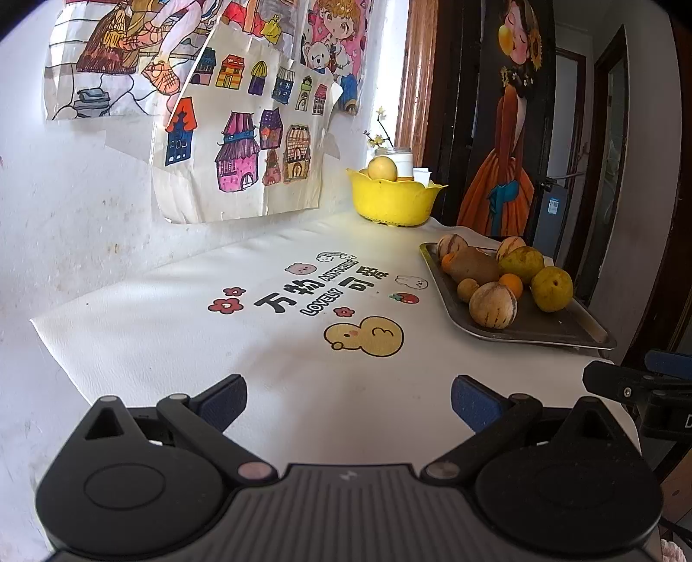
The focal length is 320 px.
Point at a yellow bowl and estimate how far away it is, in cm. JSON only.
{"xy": [397, 203], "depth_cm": 59.4}
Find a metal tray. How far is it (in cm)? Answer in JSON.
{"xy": [573, 327], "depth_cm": 30.4}
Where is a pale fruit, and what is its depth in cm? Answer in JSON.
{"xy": [551, 285], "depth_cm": 30.5}
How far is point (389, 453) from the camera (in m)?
0.15
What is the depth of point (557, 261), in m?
2.17
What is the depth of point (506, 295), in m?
0.27
